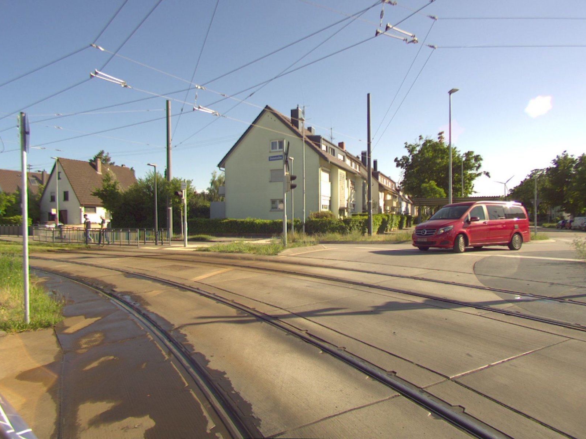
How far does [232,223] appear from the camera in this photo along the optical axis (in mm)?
30227

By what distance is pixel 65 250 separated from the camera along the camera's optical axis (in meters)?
18.0

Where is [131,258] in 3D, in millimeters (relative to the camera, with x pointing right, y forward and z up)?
(-6349, 14204, -1474)

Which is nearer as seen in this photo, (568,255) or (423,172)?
(568,255)

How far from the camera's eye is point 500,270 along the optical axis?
28.9 ft

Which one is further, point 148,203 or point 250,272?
point 148,203

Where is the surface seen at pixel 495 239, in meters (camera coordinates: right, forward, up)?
(7.74, 14.18, -0.72)

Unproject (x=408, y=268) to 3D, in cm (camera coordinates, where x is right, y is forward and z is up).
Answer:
(309, 990, -128)

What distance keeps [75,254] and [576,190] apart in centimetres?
6941

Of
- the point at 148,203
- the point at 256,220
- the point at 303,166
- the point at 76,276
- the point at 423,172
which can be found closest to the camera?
the point at 76,276

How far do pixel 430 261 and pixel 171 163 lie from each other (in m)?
23.8

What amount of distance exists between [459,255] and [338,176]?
25.0 m

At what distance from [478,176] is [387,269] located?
43.7 meters

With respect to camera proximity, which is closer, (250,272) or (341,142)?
(250,272)

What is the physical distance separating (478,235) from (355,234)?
11040 mm

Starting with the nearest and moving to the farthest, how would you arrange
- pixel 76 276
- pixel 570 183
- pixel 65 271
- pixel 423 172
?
pixel 76 276, pixel 65 271, pixel 423 172, pixel 570 183

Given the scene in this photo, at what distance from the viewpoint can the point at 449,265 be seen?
10033mm

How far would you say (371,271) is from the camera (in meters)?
9.45

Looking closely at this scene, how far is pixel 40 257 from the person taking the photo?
14.7m

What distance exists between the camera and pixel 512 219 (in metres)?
14.7

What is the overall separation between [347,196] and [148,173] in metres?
21.7

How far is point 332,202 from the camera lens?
36780mm

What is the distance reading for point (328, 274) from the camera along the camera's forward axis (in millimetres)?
9107
